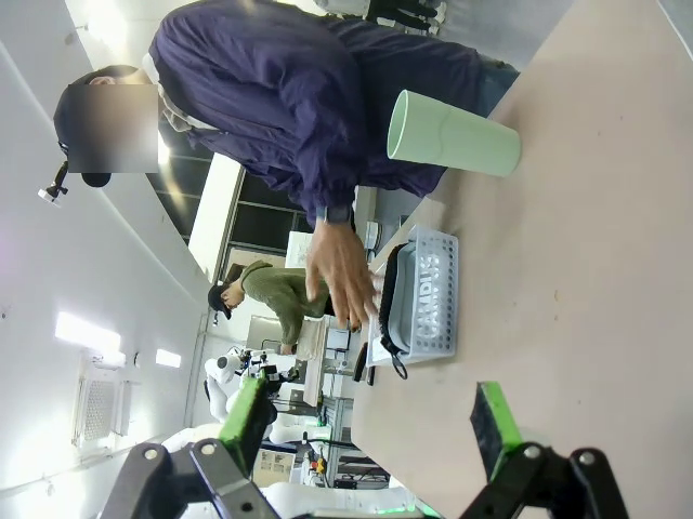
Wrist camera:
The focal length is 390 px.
Checking: how far is the spot at pixel x=201, y=249 from the spot at pixel x=251, y=203? Report lengths in metres.
0.914
What distance is there between the spot at pixel x=630, y=390 and the spot at pixel x=502, y=107? Report lengths in metres.
0.432
How far back from the lens is the spot at pixel x=251, y=203? Report lengths in metres.
5.125
Could you check if the spot at pixel x=502, y=107 is closer to the camera than 1 metre? Reply YES or NO.
YES.
